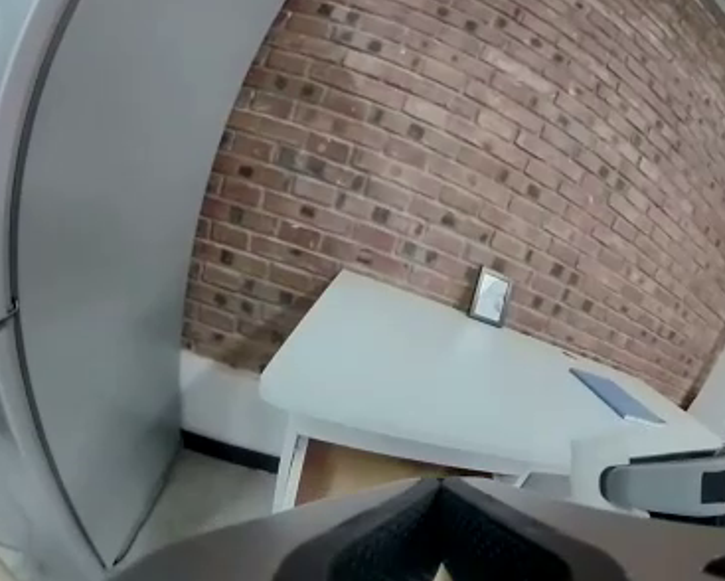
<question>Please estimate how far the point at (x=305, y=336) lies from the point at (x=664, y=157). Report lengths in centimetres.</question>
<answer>The distance is about 124.0 centimetres.</answer>
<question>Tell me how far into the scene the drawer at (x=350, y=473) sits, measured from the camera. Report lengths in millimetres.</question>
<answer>Its depth is about 422 millimetres.</answer>
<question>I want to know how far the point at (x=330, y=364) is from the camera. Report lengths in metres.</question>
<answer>It's roughly 0.319 metres from the lens.</answer>
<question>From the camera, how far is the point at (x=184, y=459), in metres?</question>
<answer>Somewhere near 0.842 metres.</answer>
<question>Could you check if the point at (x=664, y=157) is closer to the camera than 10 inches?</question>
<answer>No</answer>
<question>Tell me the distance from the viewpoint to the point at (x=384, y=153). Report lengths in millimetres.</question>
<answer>Maybe 749 millimetres.</answer>
